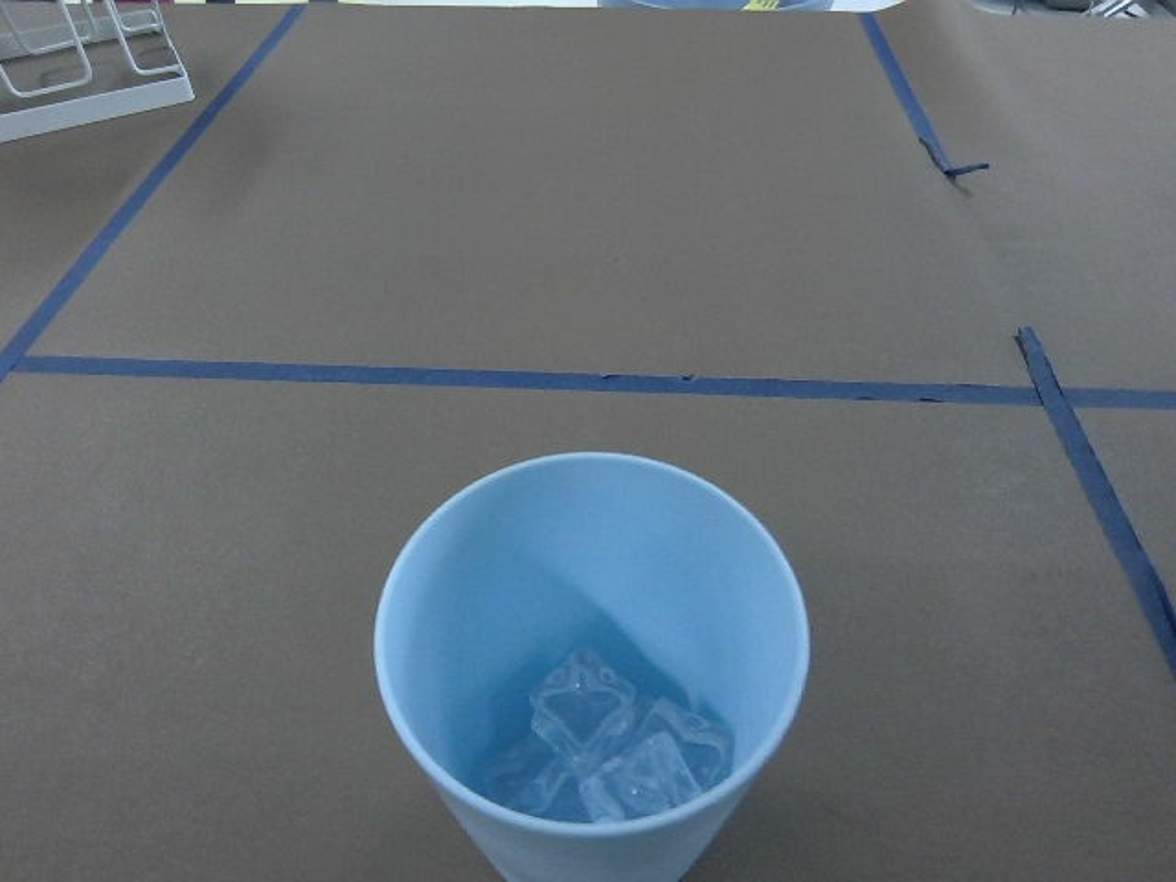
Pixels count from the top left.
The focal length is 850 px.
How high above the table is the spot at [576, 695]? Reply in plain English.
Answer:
It's 3.5 cm up.
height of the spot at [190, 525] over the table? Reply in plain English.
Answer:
It's 0.0 cm up.
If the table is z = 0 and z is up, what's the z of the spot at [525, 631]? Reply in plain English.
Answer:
It's 4.5 cm up.
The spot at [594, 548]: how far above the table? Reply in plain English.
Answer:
It's 6.2 cm up.
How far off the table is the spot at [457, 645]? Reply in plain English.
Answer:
Its height is 5.6 cm.
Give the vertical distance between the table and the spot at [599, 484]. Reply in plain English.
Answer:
Its height is 8.1 cm.
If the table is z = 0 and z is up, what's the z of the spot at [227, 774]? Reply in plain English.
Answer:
It's 0.0 cm up.
